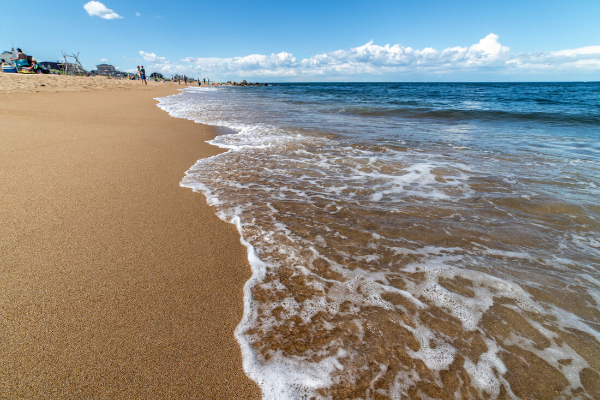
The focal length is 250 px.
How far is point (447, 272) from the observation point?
2404 mm

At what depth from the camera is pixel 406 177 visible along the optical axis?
4.75m

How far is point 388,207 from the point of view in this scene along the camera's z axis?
3611 mm

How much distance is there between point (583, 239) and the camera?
2.97 metres

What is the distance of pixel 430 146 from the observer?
23.6ft

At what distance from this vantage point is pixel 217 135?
7898mm

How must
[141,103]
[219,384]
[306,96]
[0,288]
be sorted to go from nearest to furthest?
[219,384] → [0,288] → [141,103] → [306,96]

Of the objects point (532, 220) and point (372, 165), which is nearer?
point (532, 220)

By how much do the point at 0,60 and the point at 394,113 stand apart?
4858 centimetres

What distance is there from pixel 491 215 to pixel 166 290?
3.99 meters

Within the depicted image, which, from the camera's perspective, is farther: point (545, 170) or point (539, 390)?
point (545, 170)

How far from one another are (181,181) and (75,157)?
2.09 meters

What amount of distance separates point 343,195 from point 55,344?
342cm

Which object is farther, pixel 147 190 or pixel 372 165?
pixel 372 165

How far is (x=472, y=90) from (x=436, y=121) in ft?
128

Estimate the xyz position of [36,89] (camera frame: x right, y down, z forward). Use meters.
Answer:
(-15.26, -6.38, 14.61)

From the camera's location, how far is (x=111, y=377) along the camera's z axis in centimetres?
143

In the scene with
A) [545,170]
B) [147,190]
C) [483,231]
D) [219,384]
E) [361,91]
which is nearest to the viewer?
[219,384]

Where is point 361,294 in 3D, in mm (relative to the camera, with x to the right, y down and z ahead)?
(520, 805, 2141)

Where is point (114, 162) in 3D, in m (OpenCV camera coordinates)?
(-3.29, -0.66, 4.48)

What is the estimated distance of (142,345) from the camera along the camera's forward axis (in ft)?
5.32

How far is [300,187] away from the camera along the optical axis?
4.25m

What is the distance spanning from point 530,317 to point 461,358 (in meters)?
0.79
